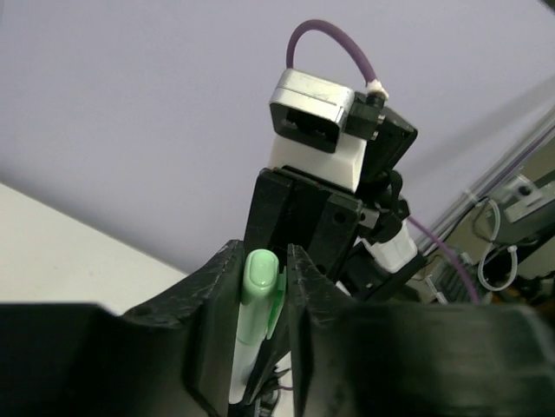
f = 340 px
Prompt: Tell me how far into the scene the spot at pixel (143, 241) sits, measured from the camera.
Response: ~87.6 cm

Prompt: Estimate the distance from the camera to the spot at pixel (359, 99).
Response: ~18.4 cm

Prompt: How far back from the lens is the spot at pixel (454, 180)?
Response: ~74.6 cm

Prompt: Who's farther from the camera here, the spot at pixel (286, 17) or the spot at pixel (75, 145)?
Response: The spot at pixel (75, 145)

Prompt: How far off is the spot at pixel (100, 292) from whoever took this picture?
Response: ~70.3 cm

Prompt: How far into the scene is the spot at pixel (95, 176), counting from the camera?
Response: ~79.6 cm

